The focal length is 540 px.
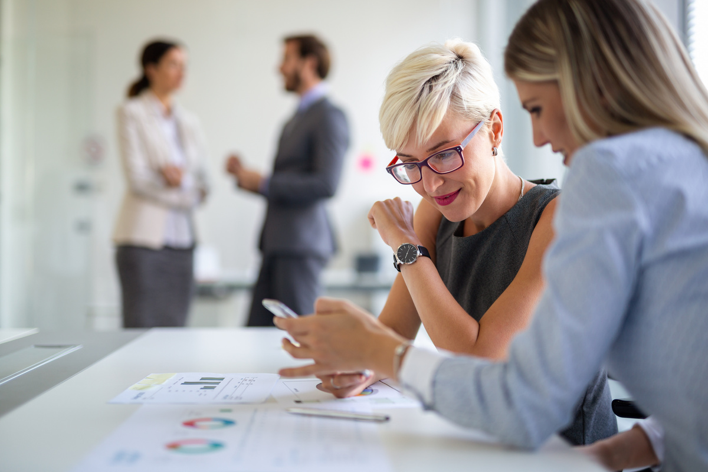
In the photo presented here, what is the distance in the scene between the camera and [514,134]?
10.4ft

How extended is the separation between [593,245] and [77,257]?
153 inches

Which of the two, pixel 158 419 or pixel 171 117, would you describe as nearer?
pixel 158 419

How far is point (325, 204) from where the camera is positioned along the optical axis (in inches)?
96.1

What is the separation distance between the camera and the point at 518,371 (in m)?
0.59

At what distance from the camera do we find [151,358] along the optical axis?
118 cm

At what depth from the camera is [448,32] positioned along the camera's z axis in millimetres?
4914

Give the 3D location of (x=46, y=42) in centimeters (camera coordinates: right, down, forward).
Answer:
(-212, -133, 373)

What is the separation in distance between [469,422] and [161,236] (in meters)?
2.10

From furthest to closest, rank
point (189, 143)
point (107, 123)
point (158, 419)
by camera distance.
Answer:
point (107, 123) > point (189, 143) > point (158, 419)

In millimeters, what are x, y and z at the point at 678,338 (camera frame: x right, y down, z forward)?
(347, 110, 579)

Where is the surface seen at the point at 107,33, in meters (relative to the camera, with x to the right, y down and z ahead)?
(-2.25, -1.85, 4.95)

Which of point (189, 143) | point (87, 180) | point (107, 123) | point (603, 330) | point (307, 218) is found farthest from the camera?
point (107, 123)

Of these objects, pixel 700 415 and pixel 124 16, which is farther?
pixel 124 16

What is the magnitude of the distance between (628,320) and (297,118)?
1.90 m

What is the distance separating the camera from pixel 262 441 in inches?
25.9

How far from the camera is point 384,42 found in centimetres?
507

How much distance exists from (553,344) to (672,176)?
0.73 feet

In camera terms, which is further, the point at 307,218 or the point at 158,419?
the point at 307,218

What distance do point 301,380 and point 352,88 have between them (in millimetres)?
4397

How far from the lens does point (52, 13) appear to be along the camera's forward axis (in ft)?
15.9

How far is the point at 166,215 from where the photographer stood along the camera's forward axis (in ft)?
8.17

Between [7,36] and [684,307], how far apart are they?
14.7ft
